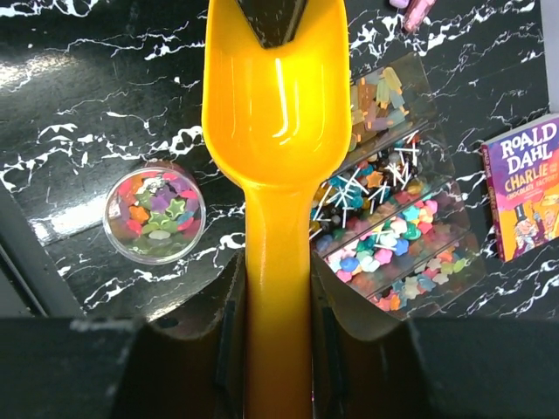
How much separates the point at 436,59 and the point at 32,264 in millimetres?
539

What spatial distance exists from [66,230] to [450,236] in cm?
48.2

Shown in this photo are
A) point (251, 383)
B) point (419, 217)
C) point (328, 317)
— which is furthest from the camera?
point (419, 217)

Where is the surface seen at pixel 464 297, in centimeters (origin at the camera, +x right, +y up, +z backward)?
(29.2, -13.5, -54.8)

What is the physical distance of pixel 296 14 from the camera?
13.8 cm

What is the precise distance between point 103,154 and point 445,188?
0.442 metres

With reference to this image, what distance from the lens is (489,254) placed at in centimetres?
54.5

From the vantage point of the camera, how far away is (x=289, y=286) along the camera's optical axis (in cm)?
11.2

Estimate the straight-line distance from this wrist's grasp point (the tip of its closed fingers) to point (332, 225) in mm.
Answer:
291

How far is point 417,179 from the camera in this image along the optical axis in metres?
0.461

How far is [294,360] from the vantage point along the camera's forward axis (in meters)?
0.109

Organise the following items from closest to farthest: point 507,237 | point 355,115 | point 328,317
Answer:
point 328,317 < point 355,115 < point 507,237

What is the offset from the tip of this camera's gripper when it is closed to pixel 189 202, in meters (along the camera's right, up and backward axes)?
(-0.101, 0.032, -0.226)

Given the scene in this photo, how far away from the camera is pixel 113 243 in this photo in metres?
0.357

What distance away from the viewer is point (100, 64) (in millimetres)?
338

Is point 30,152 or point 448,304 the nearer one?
point 30,152

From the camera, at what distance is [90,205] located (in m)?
0.362

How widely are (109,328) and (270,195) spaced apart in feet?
0.287

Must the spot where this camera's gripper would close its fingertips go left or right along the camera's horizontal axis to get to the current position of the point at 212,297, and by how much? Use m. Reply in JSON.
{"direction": "left", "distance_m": 0.017}

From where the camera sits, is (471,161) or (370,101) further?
(471,161)

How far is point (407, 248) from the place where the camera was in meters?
0.463

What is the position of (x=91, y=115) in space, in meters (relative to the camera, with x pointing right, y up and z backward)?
(-0.195, 0.099, -0.345)

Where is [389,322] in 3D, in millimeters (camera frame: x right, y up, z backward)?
(23, -23, -73)

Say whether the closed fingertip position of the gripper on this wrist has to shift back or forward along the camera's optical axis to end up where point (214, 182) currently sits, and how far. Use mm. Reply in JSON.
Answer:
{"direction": "forward", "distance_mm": 246}

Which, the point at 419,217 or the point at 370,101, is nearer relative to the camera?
the point at 370,101

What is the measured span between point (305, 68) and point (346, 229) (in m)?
0.299

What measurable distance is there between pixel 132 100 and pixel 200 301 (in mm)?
326
